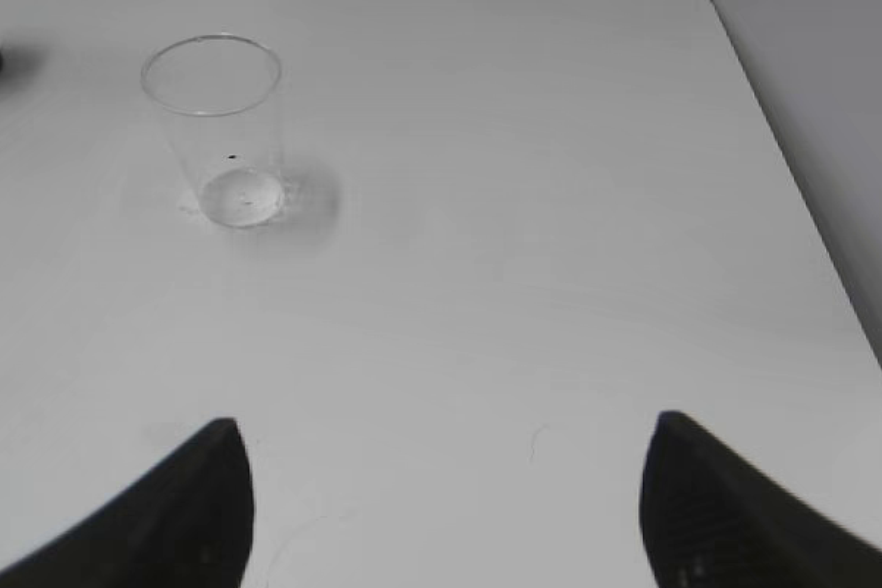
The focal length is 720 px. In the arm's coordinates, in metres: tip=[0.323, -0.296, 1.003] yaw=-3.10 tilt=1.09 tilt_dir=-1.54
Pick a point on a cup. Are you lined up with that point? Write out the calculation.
Cup: at (210, 84)
Where the gripper would land if lowered vertically: below the image
Offset right in the image ≈ -0.132 m
Offset up in the image ≈ 0.328 m
Image right, in the arm's axes = (cos(yaw), sin(yaw)) = (cos(-3.10), sin(-3.10)) = (-0.999, -0.042)
Image up, in the arm's axes = (-sin(yaw), cos(yaw)) = (0.042, -0.999)
Move = offset right × image right + offset up × image up = -0.132 × (-0.999, -0.042) + 0.328 × (0.042, -0.999) = (0.146, -0.322) m
Target = tip + move = (0.323, -0.296) + (0.146, -0.322) = (0.469, -0.618) m
Distance to move = √(0.146² + (-0.322)²) = 0.354 m
Lined up (within 0.02 m)? 0.354 ≥ 0.02, so no
